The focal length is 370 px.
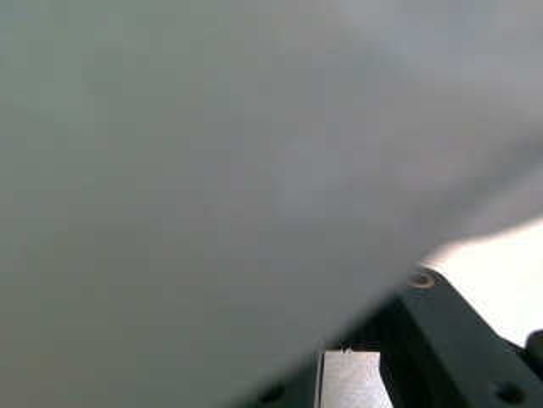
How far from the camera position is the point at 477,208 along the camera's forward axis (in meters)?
0.124

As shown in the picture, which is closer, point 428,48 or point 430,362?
point 430,362

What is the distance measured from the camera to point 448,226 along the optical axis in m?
0.118

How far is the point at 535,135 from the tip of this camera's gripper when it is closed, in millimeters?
114

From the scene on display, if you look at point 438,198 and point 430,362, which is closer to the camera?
point 430,362

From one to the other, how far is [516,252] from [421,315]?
91mm

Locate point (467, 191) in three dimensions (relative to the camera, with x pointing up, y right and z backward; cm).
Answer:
(0.5, 7.2, -12.9)

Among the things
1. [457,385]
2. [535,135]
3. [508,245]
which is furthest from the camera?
[535,135]

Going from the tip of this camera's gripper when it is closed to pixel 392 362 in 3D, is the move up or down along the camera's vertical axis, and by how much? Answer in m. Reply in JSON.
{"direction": "down", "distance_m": 0.021}

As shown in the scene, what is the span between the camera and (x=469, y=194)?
0.128m

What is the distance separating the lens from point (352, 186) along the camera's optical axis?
125 mm

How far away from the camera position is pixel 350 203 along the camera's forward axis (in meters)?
0.120

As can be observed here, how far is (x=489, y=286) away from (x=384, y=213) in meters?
0.038

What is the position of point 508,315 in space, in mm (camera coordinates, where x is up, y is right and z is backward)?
(-29, 61, -90)

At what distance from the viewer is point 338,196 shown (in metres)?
0.122

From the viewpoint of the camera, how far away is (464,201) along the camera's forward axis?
125mm

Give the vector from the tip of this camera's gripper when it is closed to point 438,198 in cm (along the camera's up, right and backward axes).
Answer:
(1.0, 3.9, -1.3)

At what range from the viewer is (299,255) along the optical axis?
106 millimetres

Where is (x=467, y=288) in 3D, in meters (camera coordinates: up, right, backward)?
(-0.022, 0.051, -0.091)

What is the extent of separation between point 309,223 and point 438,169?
5.8cm

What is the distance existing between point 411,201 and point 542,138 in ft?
0.280

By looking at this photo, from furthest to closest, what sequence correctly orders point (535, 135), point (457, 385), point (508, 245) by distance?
point (535, 135) → point (508, 245) → point (457, 385)

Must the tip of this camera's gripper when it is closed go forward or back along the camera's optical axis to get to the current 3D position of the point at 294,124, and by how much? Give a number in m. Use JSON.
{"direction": "forward", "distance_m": 0.032}

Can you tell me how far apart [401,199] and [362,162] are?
0.066 ft

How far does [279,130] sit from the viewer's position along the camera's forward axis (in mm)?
142

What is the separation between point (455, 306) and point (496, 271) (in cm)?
5.0

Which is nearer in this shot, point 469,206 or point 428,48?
point 469,206
